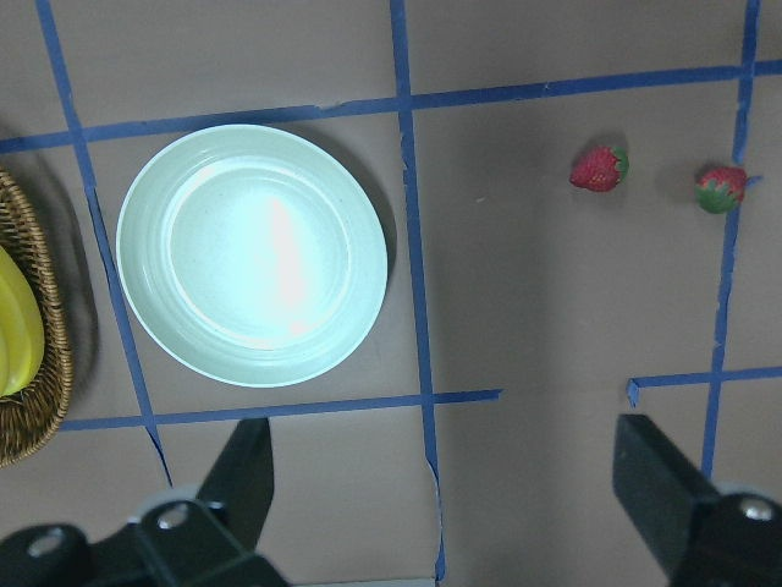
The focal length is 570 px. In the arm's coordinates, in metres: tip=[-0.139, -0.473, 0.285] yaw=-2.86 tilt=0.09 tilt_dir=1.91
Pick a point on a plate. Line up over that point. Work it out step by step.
Plate: pixel (253, 259)
Where the gripper would land: (421, 230)
Gap right in the picture ≈ -0.128 m
Gap up in the picture ≈ -0.019 m
Picture right, in the arm's axes = (cos(yaw), sin(yaw)) = (cos(-2.86), sin(-2.86)) = (-0.961, -0.278)
Picture up, in the arm's axes = (-sin(yaw), cos(yaw)) = (0.278, -0.961)
Move = gap right × picture right + gap up × picture up = -0.128 × (-0.961, -0.278) + (-0.019) × (0.278, -0.961) = (0.118, 0.054) m
Target = tip + move = (-0.139, -0.473) + (0.118, 0.054) = (-0.021, -0.419) m
Distance to move = √(0.118² + 0.054²) = 0.130 m
Lined up to begin with (within 0.02 m)? 0.130 ≥ 0.02, so no
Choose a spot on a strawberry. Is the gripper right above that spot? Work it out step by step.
Strawberry: pixel (599, 171)
Where the gripper would land: (421, 230)
Gap right in the picture ≈ 0.120 m
Gap up in the picture ≈ 0.045 m
Picture right, in the arm's axes = (cos(yaw), sin(yaw)) = (cos(-2.86), sin(-2.86)) = (-0.961, -0.278)
Picture up, in the arm's axes = (-sin(yaw), cos(yaw)) = (0.278, -0.961)
Move = gap right × picture right + gap up × picture up = 0.120 × (-0.961, -0.278) + 0.045 × (0.278, -0.961) = (-0.103, -0.077) m
Target = tip + move = (-0.139, -0.473) + (-0.103, -0.077) = (-0.242, -0.550) m
Distance to move = √((-0.103)² + (-0.077)²) = 0.129 m
Lined up (within 0.02 m)? 0.129 ≥ 0.02, so no
